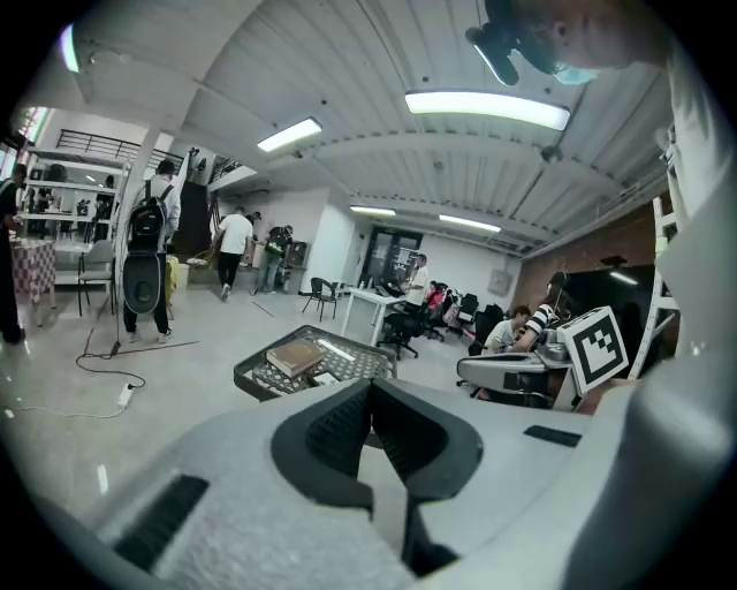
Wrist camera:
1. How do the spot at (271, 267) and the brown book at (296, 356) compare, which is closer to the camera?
The brown book at (296, 356) is nearer.
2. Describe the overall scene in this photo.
A gripper's dark jaws are in the foreground, with a dark tray of items just beyond them. Behind is a large, pale-floored indoor room where several people are standing, walking or sitting among tables and chairs. One person has a backpack, and shelves stand along the left side.
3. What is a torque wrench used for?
It is used to tighten a bolt or nut to a specific torque.
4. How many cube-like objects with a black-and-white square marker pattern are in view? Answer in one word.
One
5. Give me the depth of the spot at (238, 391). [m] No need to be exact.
Around 1.0 m.
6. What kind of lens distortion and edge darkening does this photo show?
It has a strong wide-angle, fisheye-like curve, with the corners fading to black.
